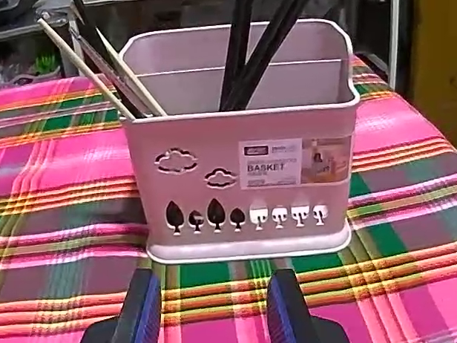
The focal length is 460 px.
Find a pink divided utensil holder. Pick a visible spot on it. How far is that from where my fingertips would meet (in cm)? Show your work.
Where the fingertips would meet: pixel (214, 297), depth ≈ 12.9 cm
Pink divided utensil holder: pixel (256, 183), depth ≈ 28.9 cm
Forward = object depth - fingertip depth = 28.9 - 12.9 = 16.0 cm
Right of the fingertips ≈ 2.8 cm
Down from the fingertips ≈ -2.9 cm
Total distance = sqrt(forward^2 + right^2 + down^2) = sqrt(16.0^2 + 2.8^2 + (-2.9)^2) = 16.5 cm
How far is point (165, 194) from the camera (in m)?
0.30
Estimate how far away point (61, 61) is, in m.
1.37
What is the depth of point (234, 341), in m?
0.26
